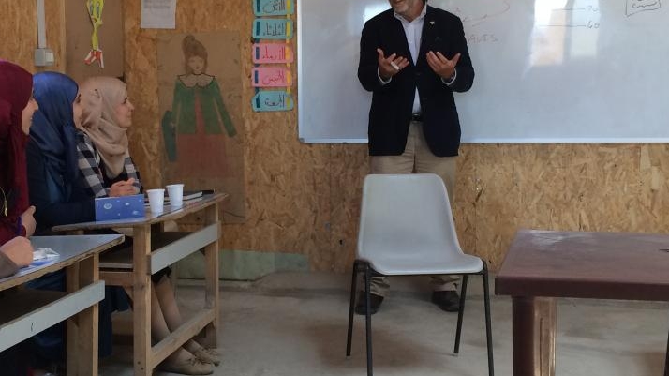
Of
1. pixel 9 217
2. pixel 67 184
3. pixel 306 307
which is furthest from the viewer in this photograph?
pixel 306 307

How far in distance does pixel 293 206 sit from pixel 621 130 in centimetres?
179

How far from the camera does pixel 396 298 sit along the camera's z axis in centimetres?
459

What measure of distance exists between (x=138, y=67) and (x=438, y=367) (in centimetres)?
258

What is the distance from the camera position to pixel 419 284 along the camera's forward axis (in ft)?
15.8

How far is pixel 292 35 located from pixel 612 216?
1.96m

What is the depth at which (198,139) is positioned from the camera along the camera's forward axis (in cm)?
502

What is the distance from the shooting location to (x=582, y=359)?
141 inches

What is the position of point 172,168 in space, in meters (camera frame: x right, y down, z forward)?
(-0.94, -0.11, 5.07)

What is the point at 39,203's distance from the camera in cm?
284

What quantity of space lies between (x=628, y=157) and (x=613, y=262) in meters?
2.60

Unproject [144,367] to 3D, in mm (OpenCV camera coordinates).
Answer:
(-645, 607, 2966)

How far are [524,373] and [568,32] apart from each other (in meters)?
2.94

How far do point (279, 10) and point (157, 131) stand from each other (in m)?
1.00

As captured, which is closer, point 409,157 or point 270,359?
point 270,359

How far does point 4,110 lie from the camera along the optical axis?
2.42 meters

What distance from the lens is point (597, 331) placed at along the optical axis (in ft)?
13.2

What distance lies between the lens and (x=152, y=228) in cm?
360

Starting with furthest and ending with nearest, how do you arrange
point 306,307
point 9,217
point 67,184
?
point 306,307
point 67,184
point 9,217

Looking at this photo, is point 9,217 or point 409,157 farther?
point 409,157

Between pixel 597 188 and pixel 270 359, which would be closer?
pixel 270 359

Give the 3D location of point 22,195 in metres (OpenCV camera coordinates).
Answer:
(-0.94, 0.02, 2.61)

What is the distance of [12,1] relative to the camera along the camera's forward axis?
3770 mm
